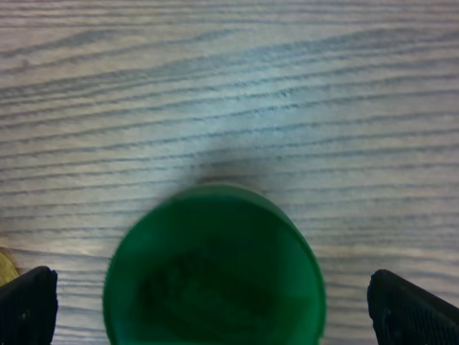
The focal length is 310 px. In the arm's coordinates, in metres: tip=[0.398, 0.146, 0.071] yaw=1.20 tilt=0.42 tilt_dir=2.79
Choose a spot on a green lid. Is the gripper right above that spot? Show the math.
Green lid: at (215, 278)
Where the gripper would land: (219, 285)
Error right in the picture ≈ -0.001 m
Error up in the picture ≈ 0.004 m
Picture right, in the arm's axes = (cos(yaw), sin(yaw)) = (cos(1.20), sin(1.20)) = (0.362, 0.932)
Picture up, in the arm's axes = (-sin(yaw), cos(yaw)) = (-0.932, 0.362)
Move = error right × picture right + error up × picture up = -0.001 × (0.362, 0.932) + 0.004 × (-0.932, 0.362) = (-0.004, 0.001) m
Target = tip + move = (0.398, 0.146) + (-0.004, 0.001) = (0.394, 0.147) m
Distance to move = √((-0.004)² + 0.001²) = 0.004 m
Lined up (within 0.02 m)? 0.004 < 0.02, so yes
